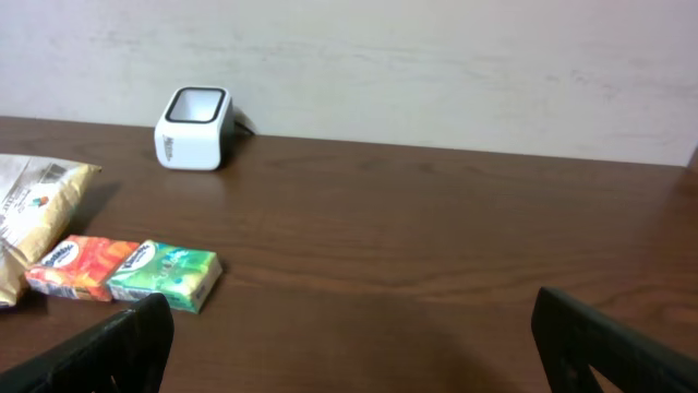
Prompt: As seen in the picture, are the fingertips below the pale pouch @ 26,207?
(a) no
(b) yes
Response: (b)

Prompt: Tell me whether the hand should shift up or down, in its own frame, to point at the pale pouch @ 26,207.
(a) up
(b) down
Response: (b)

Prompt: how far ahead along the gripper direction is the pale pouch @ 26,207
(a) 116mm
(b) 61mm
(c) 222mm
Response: (c)

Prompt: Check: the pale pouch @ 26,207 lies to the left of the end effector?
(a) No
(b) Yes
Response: (b)

